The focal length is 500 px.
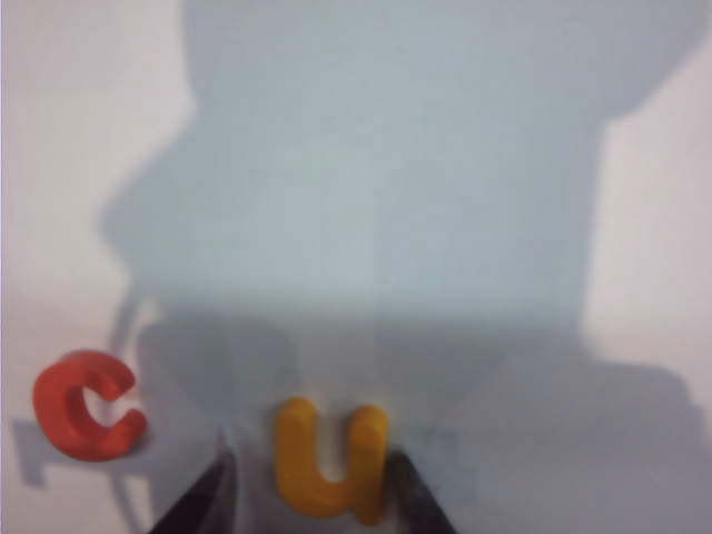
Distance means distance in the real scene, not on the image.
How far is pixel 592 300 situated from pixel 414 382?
0.115ft

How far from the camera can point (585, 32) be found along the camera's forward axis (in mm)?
77

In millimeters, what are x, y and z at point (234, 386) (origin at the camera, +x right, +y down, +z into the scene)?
(-26, 25, 104)

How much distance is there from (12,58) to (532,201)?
0.10 m

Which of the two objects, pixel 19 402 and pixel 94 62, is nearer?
pixel 94 62

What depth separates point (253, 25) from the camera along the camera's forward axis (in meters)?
0.08

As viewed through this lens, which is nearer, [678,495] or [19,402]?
[678,495]

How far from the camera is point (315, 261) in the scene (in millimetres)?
94

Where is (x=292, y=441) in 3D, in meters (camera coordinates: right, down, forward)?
(-0.014, 0.035, 0.100)

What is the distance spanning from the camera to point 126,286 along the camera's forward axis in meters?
0.10

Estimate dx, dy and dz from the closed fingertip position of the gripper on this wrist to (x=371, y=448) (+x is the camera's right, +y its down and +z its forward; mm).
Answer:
(11, -2, 1)

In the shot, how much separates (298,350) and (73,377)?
0.05m

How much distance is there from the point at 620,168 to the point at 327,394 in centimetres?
6.6

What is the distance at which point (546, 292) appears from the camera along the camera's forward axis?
0.09 metres

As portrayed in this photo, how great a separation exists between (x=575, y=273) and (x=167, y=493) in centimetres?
9.8

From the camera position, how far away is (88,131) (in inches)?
3.71

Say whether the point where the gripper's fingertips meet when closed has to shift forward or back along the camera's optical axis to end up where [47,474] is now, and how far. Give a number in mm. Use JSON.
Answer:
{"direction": "forward", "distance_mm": 23}

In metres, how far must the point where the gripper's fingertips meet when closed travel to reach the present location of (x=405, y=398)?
0.02

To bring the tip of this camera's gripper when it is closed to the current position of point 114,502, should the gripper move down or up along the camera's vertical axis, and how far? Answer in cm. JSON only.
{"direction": "down", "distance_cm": 1.8}

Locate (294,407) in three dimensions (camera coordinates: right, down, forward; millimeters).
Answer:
(-13, 28, 100)

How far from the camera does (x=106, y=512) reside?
0.390 ft

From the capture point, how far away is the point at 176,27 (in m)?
0.09

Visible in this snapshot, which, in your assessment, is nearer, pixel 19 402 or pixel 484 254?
pixel 484 254

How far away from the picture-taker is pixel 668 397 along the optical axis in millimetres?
89
